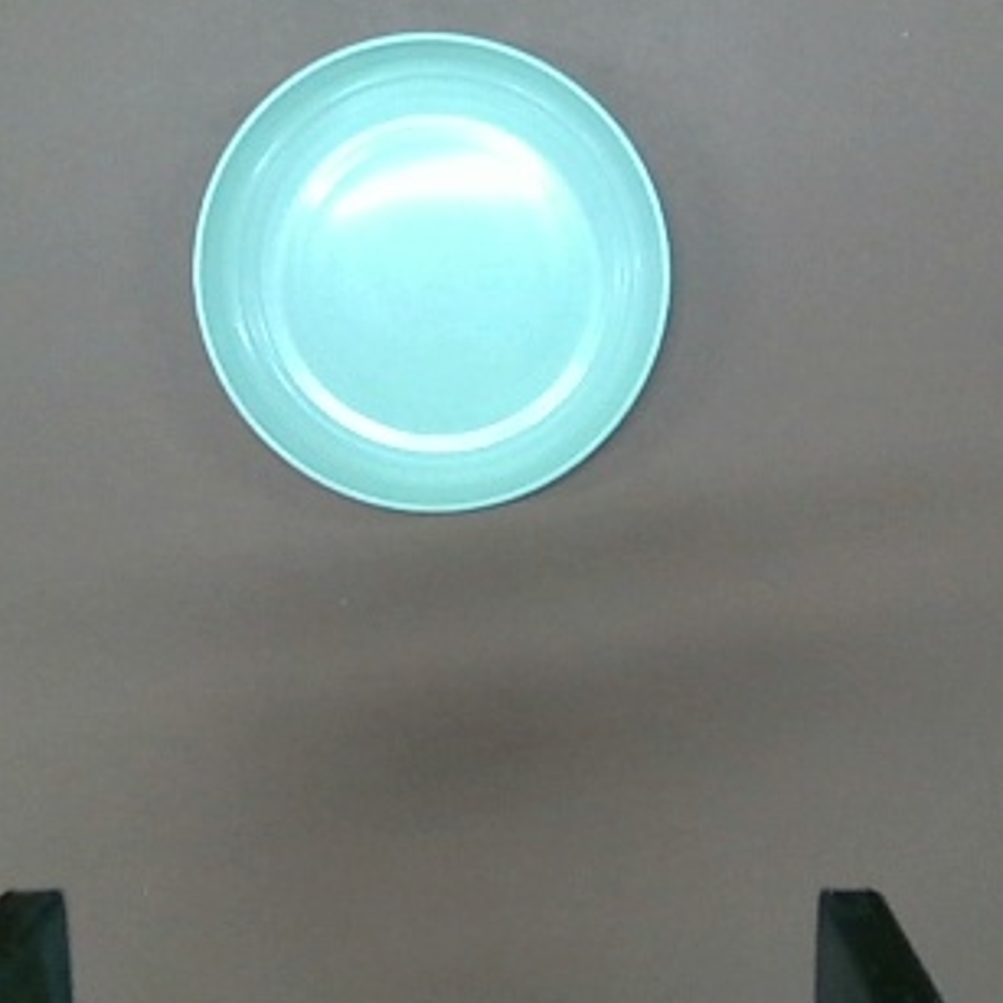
Q1. need width of the green plate at 432,272
a. 13.9 inches
b. 4.4 inches
c. 2.4 inches
d. 7.8 inches
A1. d

Q2. How far does the camera sit from the green plate at 432,272?
a. 33.1 inches
b. 21.4 inches
c. 51.2 inches
A2. b

